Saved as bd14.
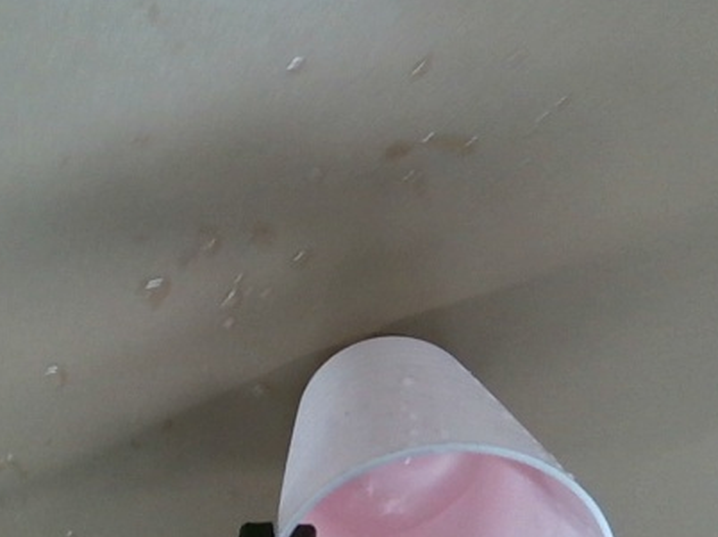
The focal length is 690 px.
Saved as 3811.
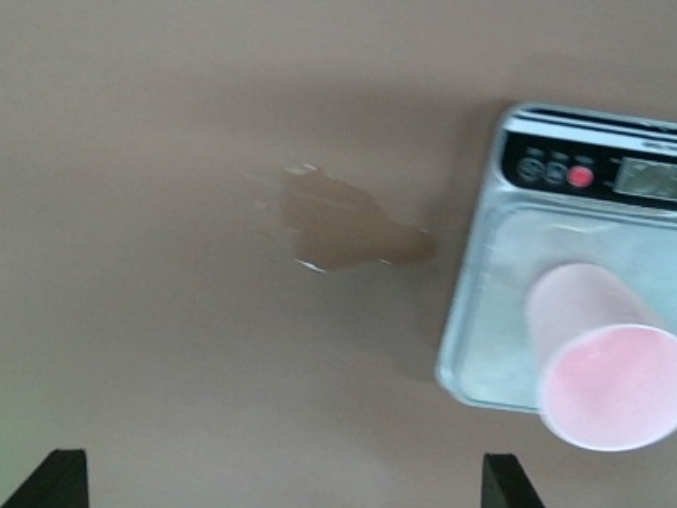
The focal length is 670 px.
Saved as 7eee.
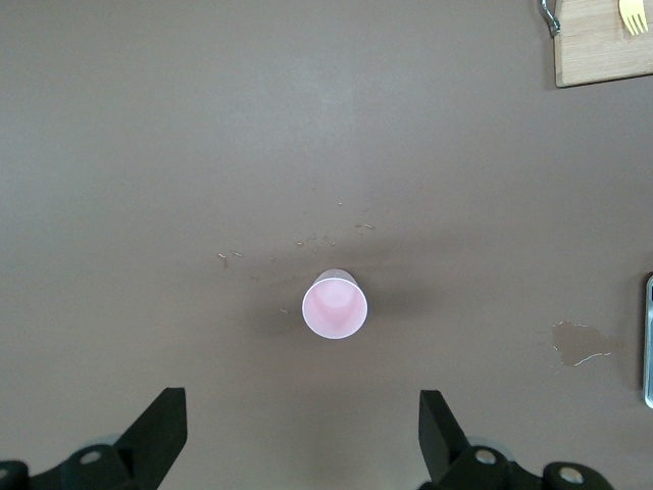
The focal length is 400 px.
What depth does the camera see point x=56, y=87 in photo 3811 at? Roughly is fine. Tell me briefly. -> Roughly 39cm.
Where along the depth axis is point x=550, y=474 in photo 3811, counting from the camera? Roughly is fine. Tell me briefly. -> Estimated at 52cm.
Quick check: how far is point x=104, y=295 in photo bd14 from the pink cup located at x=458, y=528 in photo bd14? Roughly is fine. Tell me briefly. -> 13cm
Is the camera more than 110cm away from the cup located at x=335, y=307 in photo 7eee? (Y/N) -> N.
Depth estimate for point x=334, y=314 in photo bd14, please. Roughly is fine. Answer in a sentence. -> The camera is 21cm from point x=334, y=314 in photo bd14.
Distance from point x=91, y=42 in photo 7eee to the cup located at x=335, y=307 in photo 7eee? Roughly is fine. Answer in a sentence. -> That's roughly 46cm.
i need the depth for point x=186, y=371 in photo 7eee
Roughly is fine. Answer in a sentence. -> I'd estimate 57cm.
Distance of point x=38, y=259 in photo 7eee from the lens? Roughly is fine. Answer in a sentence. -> It's 54cm away.
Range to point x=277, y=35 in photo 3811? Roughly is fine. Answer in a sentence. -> That's 37cm.
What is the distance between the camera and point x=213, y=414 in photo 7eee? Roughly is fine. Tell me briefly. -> Somewhere near 59cm.
